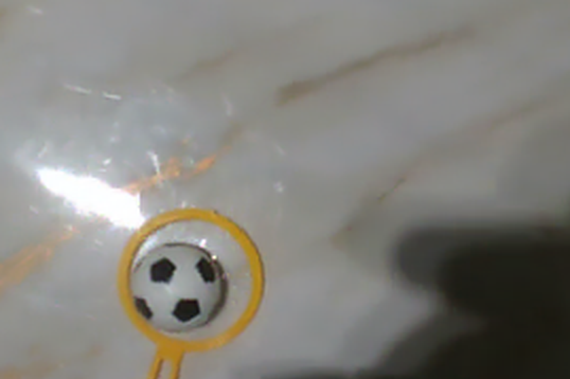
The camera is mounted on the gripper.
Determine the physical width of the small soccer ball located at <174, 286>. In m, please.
0.036m
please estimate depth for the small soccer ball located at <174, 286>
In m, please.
0.363m
